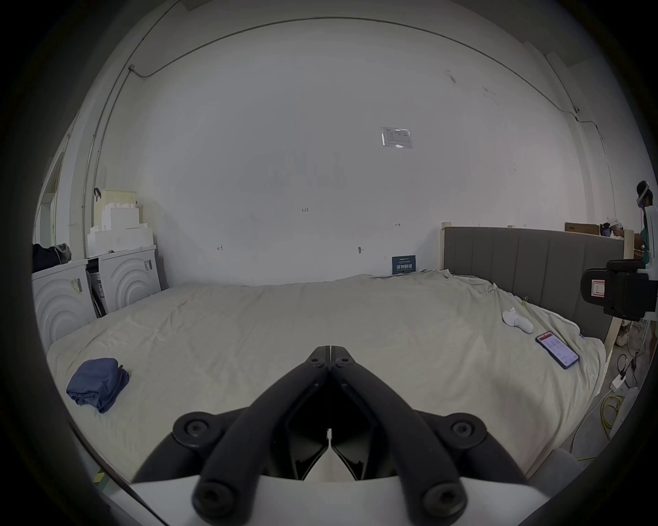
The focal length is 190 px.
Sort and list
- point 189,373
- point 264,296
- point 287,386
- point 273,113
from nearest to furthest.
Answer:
point 287,386 → point 189,373 → point 264,296 → point 273,113

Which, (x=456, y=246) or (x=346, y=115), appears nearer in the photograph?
(x=456, y=246)

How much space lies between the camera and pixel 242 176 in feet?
3.824

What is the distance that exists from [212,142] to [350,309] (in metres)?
1.509

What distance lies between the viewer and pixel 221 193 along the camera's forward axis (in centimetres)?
118.2

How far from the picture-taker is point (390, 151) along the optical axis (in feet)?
3.766

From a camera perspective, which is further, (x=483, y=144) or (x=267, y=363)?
(x=483, y=144)

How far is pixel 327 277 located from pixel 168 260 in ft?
4.340

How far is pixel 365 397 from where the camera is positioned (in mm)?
62

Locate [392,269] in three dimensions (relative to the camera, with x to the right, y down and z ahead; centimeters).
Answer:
(42.9, 4.2, 127.6)

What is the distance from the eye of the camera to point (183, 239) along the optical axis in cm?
122.9

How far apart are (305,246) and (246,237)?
16.23 inches

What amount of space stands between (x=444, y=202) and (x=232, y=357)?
149.9 centimetres

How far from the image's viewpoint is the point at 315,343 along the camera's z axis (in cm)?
51.4

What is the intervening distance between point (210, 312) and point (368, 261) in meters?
0.971

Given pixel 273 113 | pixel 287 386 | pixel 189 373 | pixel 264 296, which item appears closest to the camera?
pixel 287 386

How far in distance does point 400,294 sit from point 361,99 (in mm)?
1366

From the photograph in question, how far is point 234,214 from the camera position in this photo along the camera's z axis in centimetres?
120.7

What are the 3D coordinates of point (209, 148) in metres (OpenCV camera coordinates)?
(-0.904, -0.868, 1.117)

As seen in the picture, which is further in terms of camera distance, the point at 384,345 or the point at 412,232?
the point at 412,232

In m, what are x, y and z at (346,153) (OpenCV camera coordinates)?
(0.114, -0.726, 1.152)

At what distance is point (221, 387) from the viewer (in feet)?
1.074

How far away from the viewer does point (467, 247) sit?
88.7 centimetres
